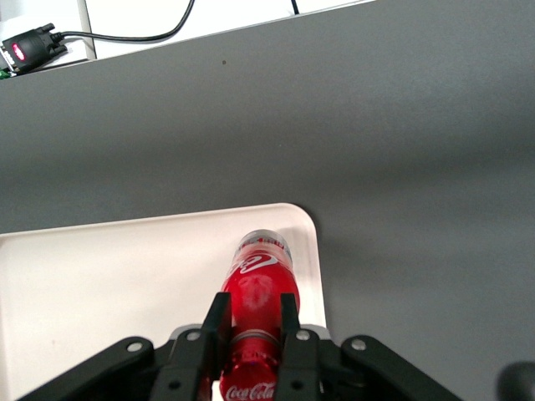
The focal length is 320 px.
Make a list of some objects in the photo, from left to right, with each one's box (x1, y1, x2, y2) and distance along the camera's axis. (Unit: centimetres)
1. white tray: [0, 204, 325, 400], 36.0 cm
2. black cable connector: [0, 23, 67, 75], 35.1 cm

